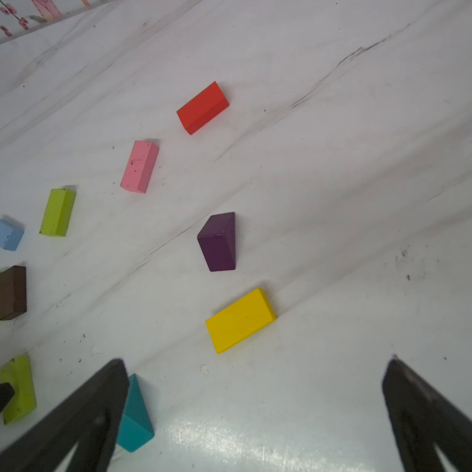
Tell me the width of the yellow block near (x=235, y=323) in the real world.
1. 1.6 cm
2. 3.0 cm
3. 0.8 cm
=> 2
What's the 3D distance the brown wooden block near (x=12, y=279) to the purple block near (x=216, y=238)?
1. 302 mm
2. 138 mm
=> 1
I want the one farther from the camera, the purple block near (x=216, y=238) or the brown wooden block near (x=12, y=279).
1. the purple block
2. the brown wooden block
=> 2
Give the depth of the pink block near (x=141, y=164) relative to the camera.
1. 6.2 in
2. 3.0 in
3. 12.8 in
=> 3
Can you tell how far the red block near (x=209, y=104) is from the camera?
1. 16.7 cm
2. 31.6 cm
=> 2
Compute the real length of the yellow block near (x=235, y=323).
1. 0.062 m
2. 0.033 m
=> 1
